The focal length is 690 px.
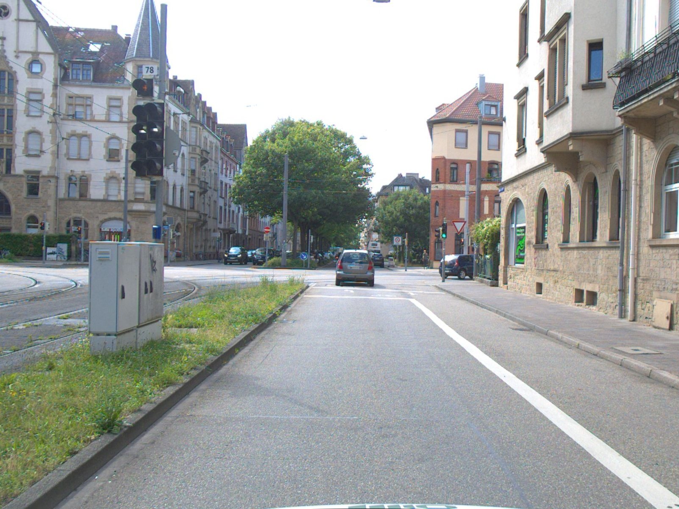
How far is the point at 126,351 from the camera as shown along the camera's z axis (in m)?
8.46

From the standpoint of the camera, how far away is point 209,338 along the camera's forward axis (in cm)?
1063

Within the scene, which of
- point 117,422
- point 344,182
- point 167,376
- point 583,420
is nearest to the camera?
point 117,422

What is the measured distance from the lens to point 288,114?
79052 millimetres

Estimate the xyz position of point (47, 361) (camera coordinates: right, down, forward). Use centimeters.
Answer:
(-352, 123, 843)

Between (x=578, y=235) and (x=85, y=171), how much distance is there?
54757 mm

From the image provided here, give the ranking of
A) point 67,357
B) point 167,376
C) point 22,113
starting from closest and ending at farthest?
point 167,376 < point 67,357 < point 22,113

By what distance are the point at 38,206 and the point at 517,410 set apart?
64.3m

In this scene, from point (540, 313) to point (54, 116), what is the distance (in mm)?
57483

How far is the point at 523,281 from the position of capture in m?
26.6

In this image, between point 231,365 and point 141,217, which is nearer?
point 231,365

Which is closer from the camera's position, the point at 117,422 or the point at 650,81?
the point at 117,422

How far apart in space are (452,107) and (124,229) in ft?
112

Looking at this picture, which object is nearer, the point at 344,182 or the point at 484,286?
the point at 484,286

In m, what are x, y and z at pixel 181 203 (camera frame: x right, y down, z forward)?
(-17.38, -5.38, 76.08)

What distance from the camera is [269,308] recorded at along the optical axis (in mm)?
16239

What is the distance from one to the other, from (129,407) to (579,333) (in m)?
10.1

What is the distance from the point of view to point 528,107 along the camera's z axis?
2652cm

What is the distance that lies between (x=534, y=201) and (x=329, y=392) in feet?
64.5

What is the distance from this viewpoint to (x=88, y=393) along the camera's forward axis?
650 cm

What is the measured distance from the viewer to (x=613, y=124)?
57.5ft

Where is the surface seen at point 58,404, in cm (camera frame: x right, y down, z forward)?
(-243, 123, 603)

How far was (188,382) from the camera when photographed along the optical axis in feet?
24.9
